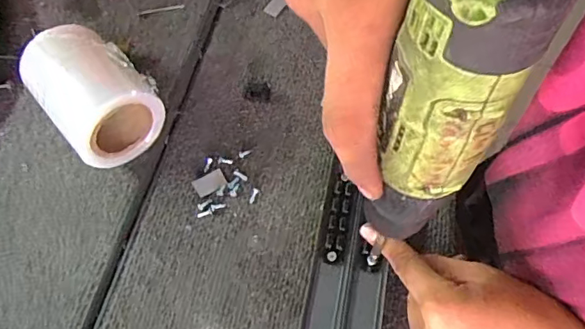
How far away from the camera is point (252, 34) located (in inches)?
20.50

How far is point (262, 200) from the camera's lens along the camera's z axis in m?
0.43

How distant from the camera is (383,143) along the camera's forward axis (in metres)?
0.23

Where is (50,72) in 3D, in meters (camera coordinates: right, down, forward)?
(-0.192, -0.073, 0.404)

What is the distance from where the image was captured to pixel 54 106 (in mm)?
411

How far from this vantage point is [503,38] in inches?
6.14

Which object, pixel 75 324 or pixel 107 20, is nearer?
pixel 75 324

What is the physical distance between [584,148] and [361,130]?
0.14 meters

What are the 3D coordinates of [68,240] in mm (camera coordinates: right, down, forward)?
(-180, 61, 411)

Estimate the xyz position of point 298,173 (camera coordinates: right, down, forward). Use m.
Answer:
(0.005, 0.007, 0.443)

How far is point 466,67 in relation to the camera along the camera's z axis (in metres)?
0.17

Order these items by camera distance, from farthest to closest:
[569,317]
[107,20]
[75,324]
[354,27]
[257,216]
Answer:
[107,20] → [257,216] → [75,324] → [569,317] → [354,27]

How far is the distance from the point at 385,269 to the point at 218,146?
17.9cm

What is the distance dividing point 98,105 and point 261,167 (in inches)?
5.59

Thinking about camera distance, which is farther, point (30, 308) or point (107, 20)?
point (107, 20)

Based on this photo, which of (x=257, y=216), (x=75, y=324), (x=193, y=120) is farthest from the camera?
(x=193, y=120)

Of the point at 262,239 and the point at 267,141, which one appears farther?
the point at 267,141

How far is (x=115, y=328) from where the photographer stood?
14.86 inches

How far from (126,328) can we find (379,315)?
0.19 meters

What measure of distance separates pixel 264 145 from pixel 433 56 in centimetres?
29.2

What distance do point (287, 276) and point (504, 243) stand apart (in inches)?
6.34

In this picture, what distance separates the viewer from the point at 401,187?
23.7 centimetres

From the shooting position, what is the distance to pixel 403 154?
21.9 centimetres
